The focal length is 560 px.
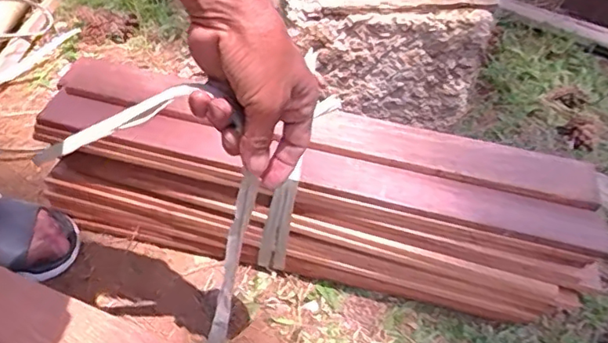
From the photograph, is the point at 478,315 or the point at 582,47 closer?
the point at 478,315

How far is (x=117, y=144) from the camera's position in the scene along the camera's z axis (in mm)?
614

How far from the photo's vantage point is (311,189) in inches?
23.70

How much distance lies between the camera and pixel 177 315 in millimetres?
665

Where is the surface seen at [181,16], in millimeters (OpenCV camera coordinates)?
(-253, -320, 1135)

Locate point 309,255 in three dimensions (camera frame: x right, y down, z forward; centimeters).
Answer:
(0.5, 10.0, 66.8)

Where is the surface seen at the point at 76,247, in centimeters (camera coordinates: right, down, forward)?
(-28.6, 9.6, 68.1)

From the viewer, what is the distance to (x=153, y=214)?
0.685 meters

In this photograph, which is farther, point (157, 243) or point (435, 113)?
point (435, 113)

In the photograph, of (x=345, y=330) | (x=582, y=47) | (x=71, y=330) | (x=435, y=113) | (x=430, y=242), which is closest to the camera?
(x=71, y=330)

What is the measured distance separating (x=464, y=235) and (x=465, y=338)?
16.6 cm

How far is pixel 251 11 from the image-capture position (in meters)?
0.330

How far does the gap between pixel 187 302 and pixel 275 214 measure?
165 mm

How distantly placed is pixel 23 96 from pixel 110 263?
1.249 feet

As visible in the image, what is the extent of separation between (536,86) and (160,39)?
2.293 ft

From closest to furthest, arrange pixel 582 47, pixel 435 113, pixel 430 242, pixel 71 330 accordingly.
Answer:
pixel 71 330, pixel 430 242, pixel 435 113, pixel 582 47

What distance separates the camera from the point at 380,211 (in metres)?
0.601

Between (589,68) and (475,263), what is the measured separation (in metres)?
0.672

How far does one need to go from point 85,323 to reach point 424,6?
1.760ft

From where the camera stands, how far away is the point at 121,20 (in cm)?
104.1

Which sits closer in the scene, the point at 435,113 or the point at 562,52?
the point at 435,113

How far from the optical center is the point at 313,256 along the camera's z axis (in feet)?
2.192

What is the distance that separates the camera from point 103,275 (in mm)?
679
